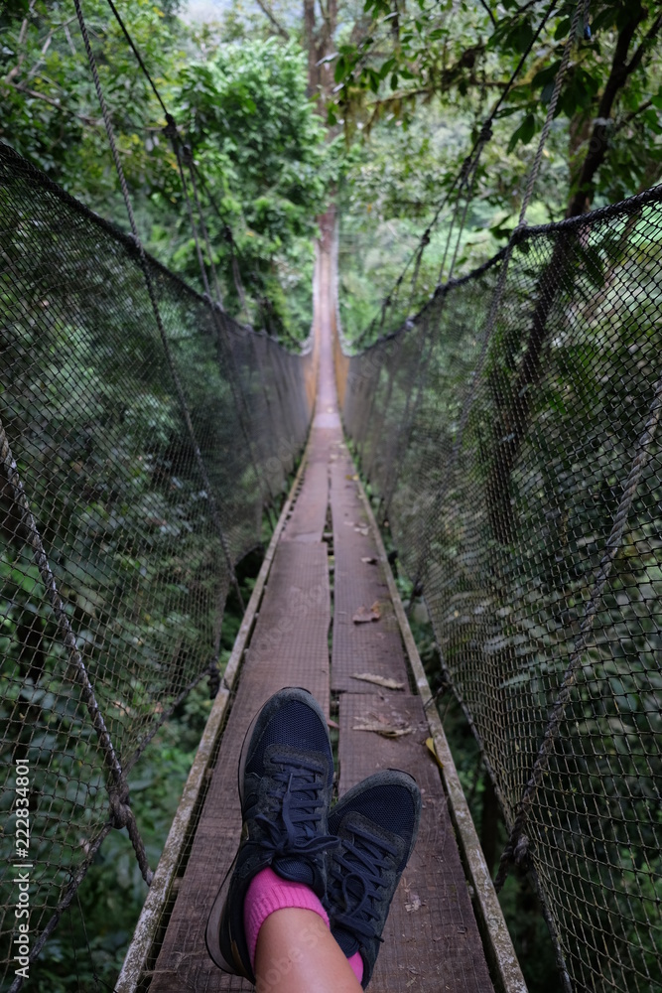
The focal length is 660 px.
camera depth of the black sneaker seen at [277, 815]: 63.1 cm.
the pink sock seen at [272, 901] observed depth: 55.5 cm.
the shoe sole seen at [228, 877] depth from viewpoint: 62.1 cm.
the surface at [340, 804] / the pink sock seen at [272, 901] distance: 16.0 cm.
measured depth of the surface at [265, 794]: 64.9 cm.
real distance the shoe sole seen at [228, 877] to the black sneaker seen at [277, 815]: 7.1 cm.
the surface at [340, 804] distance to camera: 70.3 cm.
